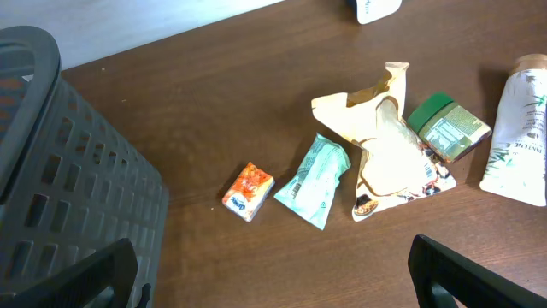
[request] Pushing the jar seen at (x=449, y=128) leftward: does that bring it nearer the image centre? Return JSON.
[reply] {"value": "yes"}
[request] If the image is split into two equal columns numbered 0 and 1 from the left, which holds the jar, column 1 or column 0? Return JSON.
[reply] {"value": "column 1"}
